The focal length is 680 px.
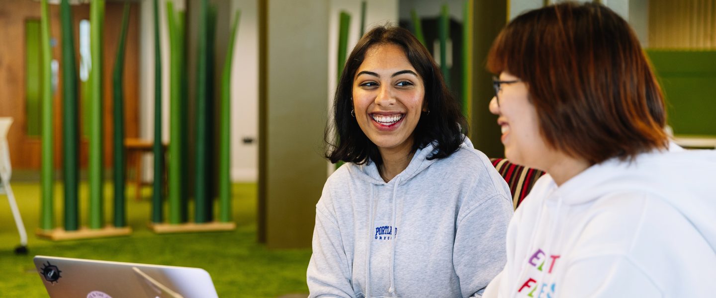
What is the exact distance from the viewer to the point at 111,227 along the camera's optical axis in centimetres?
474

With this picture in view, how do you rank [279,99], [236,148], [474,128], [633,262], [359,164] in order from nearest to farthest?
1. [633,262]
2. [359,164]
3. [474,128]
4. [279,99]
5. [236,148]

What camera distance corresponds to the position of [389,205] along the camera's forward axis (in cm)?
155

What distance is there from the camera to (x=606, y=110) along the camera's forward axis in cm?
83

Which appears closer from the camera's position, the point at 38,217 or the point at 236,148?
the point at 38,217

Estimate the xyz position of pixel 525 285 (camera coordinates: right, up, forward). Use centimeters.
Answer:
(24, -20, 97)

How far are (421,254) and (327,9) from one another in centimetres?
293

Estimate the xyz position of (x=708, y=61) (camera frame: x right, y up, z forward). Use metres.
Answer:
(1.94, 0.49, 3.75)

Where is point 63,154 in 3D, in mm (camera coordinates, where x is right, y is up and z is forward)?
(-1959, -35, 4492)

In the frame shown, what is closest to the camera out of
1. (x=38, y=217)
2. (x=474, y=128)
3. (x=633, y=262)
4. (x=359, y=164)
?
(x=633, y=262)

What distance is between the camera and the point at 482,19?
2.74 m

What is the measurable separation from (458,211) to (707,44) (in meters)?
5.80

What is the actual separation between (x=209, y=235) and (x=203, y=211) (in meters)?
0.20

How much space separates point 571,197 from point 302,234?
11.5ft

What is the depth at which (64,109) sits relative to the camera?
14.6 feet

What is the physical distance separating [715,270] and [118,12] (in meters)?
8.88

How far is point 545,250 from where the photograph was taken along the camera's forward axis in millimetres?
937

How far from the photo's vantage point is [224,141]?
188 inches

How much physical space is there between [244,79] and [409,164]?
7.58m

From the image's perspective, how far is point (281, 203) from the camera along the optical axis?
167 inches

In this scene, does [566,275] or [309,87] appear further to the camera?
[309,87]

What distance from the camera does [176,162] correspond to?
4766 millimetres

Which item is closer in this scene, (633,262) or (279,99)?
(633,262)
